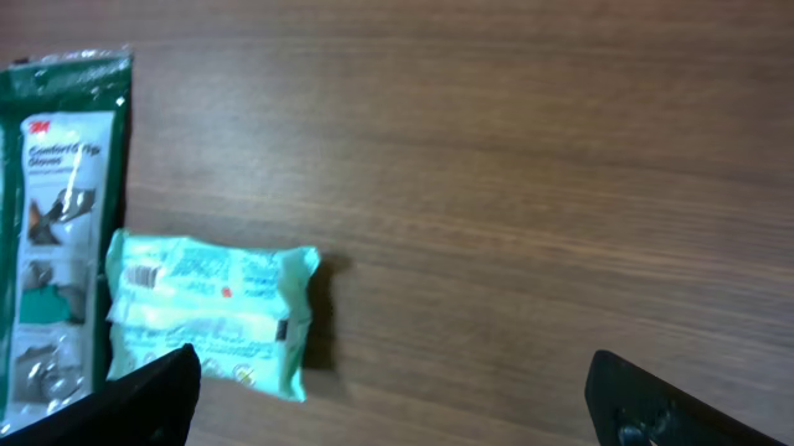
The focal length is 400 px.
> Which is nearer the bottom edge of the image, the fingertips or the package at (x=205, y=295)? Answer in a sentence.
The fingertips are closer to the bottom edge than the package at (x=205, y=295).
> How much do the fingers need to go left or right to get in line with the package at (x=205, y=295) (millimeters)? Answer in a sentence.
The lateral offset of the package at (x=205, y=295) from the gripper fingertips is 99 mm left.
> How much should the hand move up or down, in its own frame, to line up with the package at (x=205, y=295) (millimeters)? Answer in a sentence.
The up/down move of the end effector in its own frame that lines it up with the package at (x=205, y=295) is 51 mm down.
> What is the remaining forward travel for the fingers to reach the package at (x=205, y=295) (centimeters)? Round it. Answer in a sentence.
The forward offset of the package at (x=205, y=295) from the gripper's fingertips along the gripper's axis is 10 cm.
